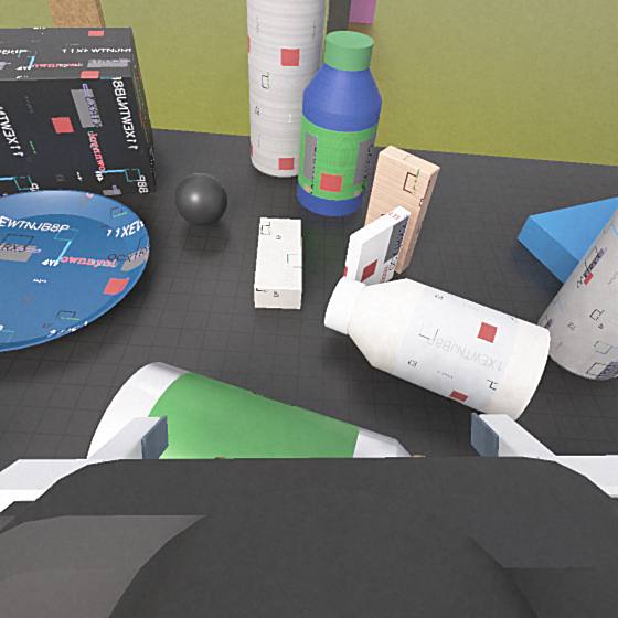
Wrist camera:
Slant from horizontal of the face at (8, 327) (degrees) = 0
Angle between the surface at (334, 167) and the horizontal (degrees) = 90
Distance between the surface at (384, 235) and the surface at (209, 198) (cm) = 12.5
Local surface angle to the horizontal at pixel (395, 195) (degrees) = 90
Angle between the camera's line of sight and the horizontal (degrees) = 48
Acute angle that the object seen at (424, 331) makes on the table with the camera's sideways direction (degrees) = 25
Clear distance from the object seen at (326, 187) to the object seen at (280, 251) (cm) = 3.5
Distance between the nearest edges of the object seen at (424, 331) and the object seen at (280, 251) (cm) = 2.4
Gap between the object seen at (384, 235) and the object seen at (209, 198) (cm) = 10.5
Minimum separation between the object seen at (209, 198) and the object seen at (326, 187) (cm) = 5.9
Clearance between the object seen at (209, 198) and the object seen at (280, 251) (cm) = 2.8
